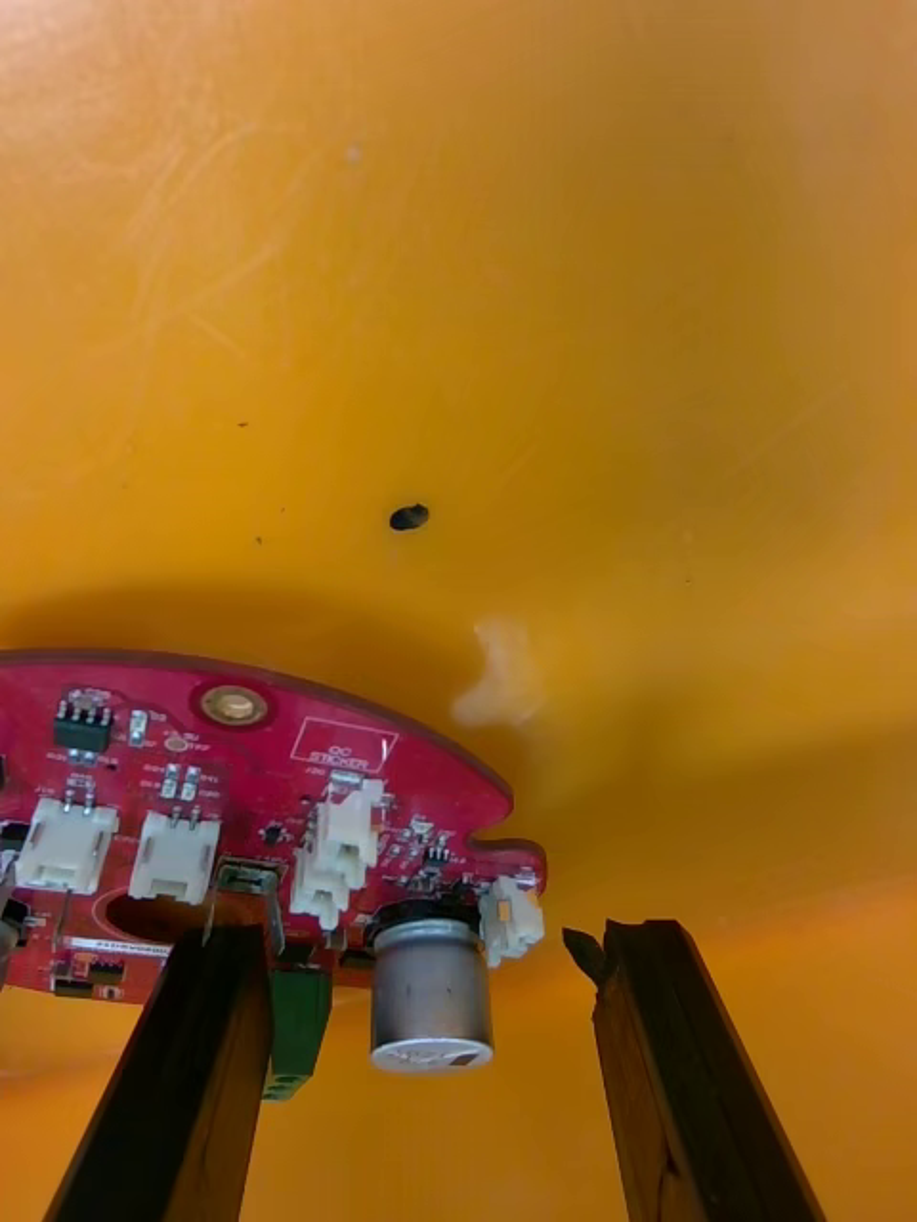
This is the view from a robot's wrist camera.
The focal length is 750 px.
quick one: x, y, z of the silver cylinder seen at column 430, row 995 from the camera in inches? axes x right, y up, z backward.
(0.0, -2.0, -3.7)
